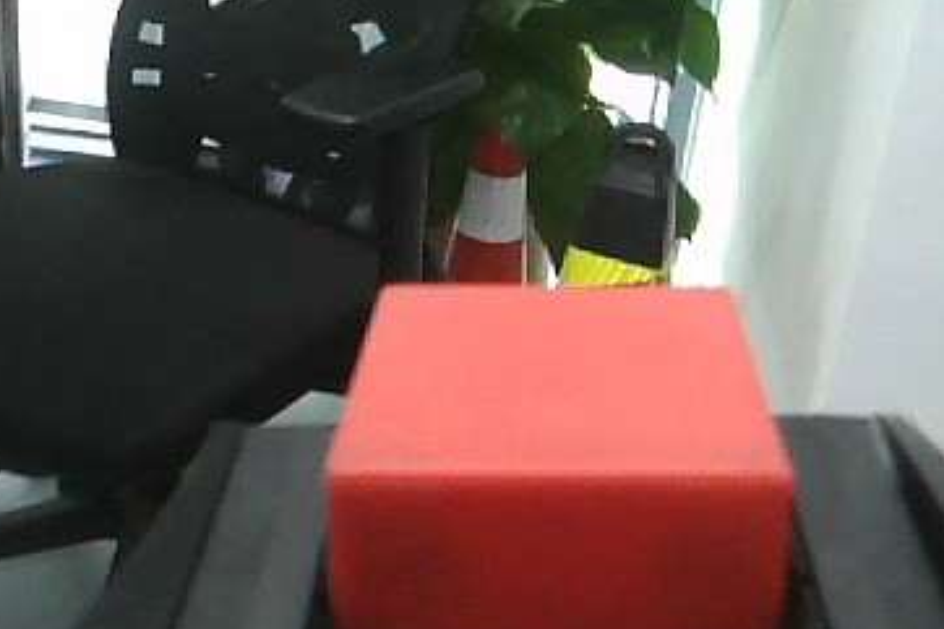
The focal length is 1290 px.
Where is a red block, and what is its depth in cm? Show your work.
Location: (561, 473)
Opposite edges: (329, 554), (786, 554)
Size in the image = 786 - 329 = 457 px
Actual size ≈ 2.9 cm
Distance from the camera = focal length * actual size / size in the image = 1290 * 2.9 / 457 = 8.2 cm
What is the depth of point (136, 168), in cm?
145.8
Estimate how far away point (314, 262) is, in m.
1.288
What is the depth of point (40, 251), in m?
1.231
